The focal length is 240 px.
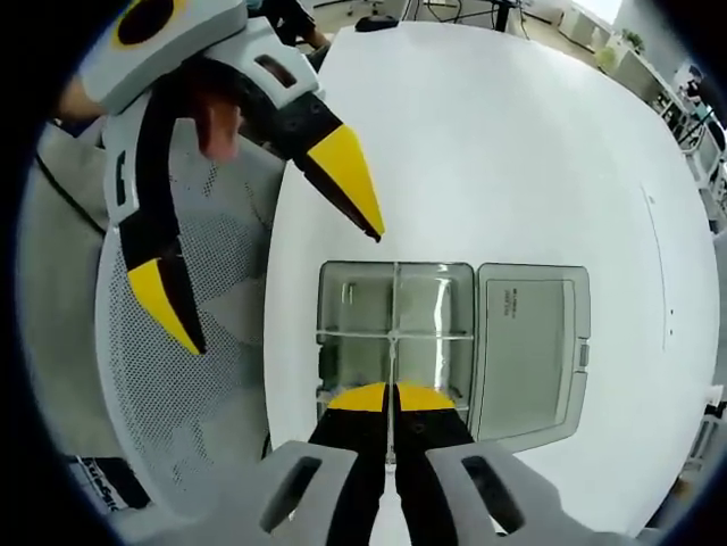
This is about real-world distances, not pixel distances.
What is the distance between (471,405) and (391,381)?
76 mm

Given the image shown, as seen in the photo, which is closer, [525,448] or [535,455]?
[525,448]

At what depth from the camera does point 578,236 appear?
0.672 ft

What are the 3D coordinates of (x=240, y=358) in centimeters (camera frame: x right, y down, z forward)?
(-16.1, 9.4, 22.9)

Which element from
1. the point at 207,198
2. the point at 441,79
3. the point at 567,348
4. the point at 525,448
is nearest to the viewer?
the point at 525,448

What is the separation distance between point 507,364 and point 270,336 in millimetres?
222

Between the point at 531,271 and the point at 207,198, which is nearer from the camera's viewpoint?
the point at 531,271

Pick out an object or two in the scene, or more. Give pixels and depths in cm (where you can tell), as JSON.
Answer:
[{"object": "clear plastic compartment box", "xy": [352, 341]}, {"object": "white mesh chair", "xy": [193, 375]}, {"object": "thin clear divider", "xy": [392, 362]}, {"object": "white table", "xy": [511, 148], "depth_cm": 23.1}]

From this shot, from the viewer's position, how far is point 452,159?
0.769 ft

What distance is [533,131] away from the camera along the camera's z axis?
0.23 meters

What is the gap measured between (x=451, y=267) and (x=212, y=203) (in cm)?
24.1

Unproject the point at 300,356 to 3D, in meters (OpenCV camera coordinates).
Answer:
(-0.078, 0.077, 0.214)

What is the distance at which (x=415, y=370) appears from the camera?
0.20 metres

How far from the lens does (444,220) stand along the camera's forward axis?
0.22 metres

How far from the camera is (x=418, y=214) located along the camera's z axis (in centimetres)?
22.7

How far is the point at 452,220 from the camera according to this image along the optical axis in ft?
0.73

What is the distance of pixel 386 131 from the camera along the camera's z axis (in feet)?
0.82

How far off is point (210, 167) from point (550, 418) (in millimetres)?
416
